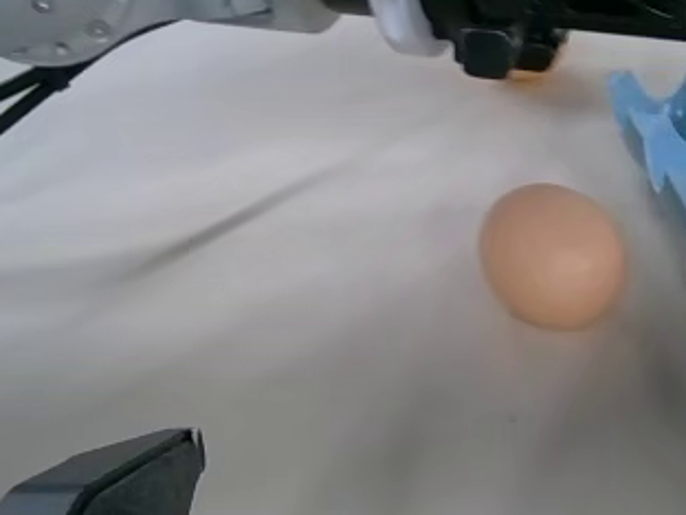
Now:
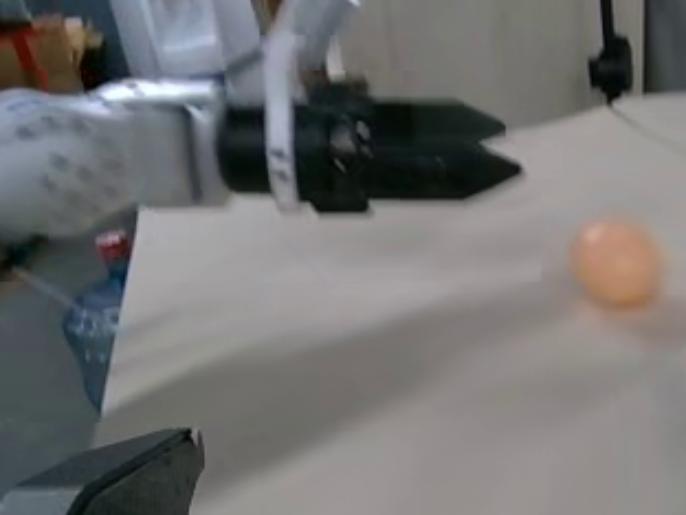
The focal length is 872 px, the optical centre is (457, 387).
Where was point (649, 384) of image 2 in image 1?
[553, 159]
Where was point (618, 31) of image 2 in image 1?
out of view
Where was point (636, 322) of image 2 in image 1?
[539, 96]
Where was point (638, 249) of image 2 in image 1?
hidden
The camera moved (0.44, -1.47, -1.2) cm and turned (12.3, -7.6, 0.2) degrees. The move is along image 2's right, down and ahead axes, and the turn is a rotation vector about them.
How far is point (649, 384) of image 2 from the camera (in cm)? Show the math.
In image 1: (553, 159)
Lens distortion: small
Corrected for the turn = (553, 159) rotated by (-12.3, 7.6, -0.2) degrees = (667, 348)
Parallax in y = 348 - 384 = -36 px
Pixels from centre = 348 - 387 = -39 px
Depth = (focal length * move down - pixels from centre * move ahead) / parallax = (872 * (-1.47) - (-39) * (-1.2)) / (-36) = (-1281.84 - 46.8) / (-36) = -1328.64 / (-36) = 36.9 cm
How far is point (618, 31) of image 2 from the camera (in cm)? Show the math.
In image 1: out of view, so can't triangulate
Depth by eye ~ 116.7 cm
